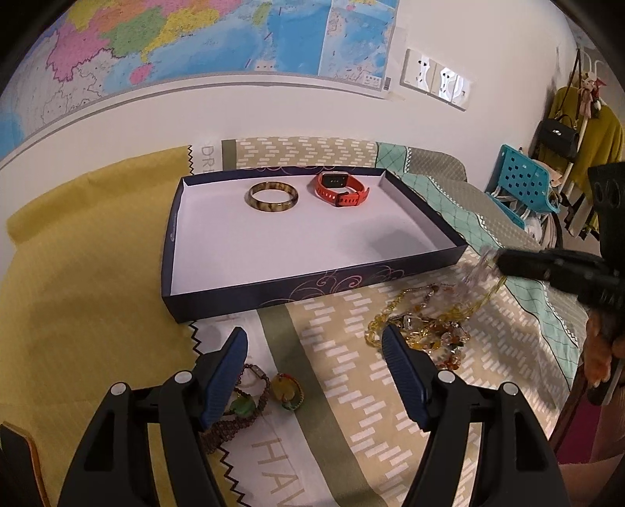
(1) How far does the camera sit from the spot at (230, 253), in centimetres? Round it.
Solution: approximately 21 cm
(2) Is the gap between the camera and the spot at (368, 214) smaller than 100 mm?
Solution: no
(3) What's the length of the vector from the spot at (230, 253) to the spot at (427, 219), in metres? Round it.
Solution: approximately 0.24 m
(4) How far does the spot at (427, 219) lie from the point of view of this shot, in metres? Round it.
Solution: approximately 0.28 m
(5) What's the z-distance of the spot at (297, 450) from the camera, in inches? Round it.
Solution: approximately 4 in
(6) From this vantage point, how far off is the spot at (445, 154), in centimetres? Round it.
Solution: approximately 51 cm
